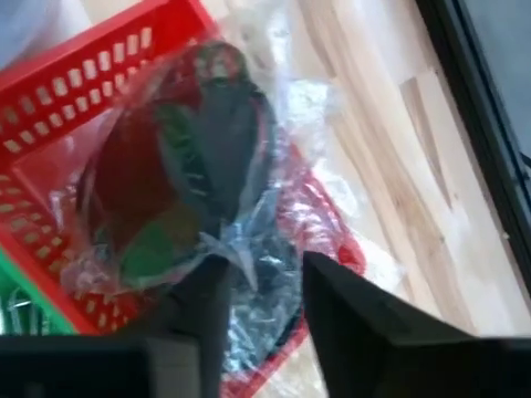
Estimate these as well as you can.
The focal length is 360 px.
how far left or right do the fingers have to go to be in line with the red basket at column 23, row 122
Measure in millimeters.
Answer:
From here, 95 millimetres to the left.
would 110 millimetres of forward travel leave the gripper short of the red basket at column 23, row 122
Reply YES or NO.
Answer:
NO
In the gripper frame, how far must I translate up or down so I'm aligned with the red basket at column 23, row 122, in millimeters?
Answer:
Just 35 millimetres up.
